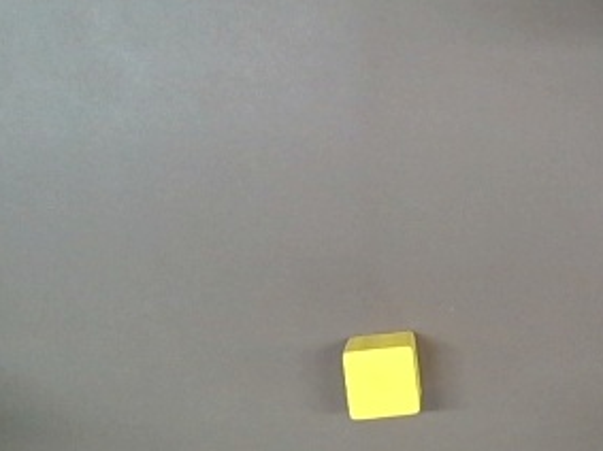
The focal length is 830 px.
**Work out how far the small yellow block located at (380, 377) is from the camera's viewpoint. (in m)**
Its depth is about 0.578 metres.

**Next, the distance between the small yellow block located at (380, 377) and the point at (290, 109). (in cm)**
Roughly 20.7 centimetres.

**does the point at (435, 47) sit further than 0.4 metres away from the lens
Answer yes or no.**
Yes.

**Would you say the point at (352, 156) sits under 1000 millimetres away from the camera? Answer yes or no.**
Yes.

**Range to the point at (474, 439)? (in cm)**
Close to 62.3 centimetres.

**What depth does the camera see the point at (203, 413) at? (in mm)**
It's about 662 millimetres away.

